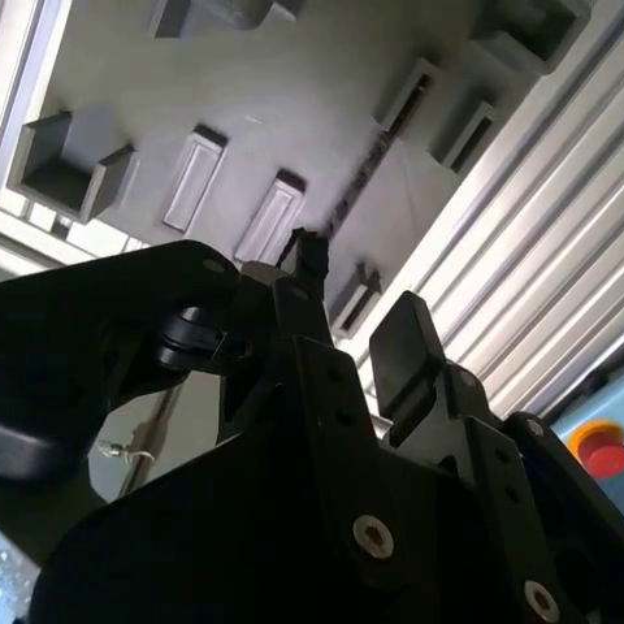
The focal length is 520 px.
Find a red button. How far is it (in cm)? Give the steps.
Position in the image: (605, 455)
Edges: (589, 436), (619, 474)
Size in pixels = sqrt((619 - 589)^2 + (474 - 436)^2) = 48 px
Actual size ≈ 3.0 cm
Depth = focal length * actual size / size in pixels = 520 * 3.0 / 48 = 32.5 cm
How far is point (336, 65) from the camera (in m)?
0.250
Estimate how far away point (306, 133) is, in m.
0.264
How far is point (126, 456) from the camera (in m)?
0.478
